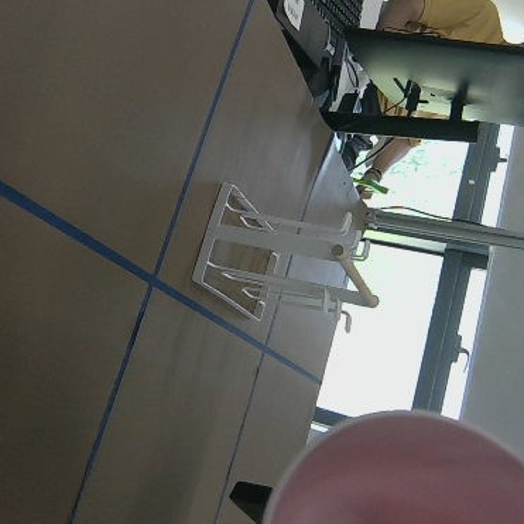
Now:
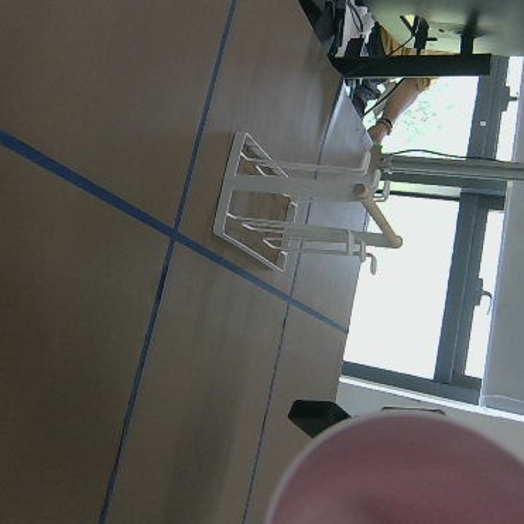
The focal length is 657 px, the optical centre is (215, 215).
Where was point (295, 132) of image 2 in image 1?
[283, 184]
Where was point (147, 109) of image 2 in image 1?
[136, 158]
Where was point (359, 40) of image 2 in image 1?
[353, 95]
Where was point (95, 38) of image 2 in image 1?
[90, 89]
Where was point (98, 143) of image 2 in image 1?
[84, 189]
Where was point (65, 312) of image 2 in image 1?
[36, 354]
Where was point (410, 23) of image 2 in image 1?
[403, 85]
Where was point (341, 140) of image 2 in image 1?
[327, 194]
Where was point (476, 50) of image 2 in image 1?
[465, 116]
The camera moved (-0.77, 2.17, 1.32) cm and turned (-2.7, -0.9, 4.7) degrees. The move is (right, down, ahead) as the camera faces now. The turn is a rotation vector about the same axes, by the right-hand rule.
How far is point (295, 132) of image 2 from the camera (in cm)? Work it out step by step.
In image 1: (283, 184)
Lens distortion: small
With the camera's turn undone = (283, 184) rotated by (2.7, 0.9, -4.7) degrees = (290, 147)
Disparity in y = 147 − 132 = 15 px
Pixels from centre = 147 − 215 = -68 px
Depth = (focal length × move down − pixels from centre × move ahead) / disparity = (657 × 2.17 − (-68) × 1.32) / 15 = (1425.69 − (-89.76)) / 15 = 1515.45 / 15 = 101.0 cm
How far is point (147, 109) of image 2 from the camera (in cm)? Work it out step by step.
In image 1: (136, 158)
Lens distortion: small
With the camera's turn undone = (136, 158) rotated by (2.7, 0.9, -4.7) degrees = (140, 133)
Disparity in y = 133 − 109 = 24 px
Pixels from centre = 133 − 215 = -82 px
Depth = (focal length × move down − pixels from centre × move ahead) / disparity = (657 × 2.17 − (-82) × 1.32) / 24 = (1425.69 − (-108.24)) / 24 = 1533.93 / 24 = 63.9 cm
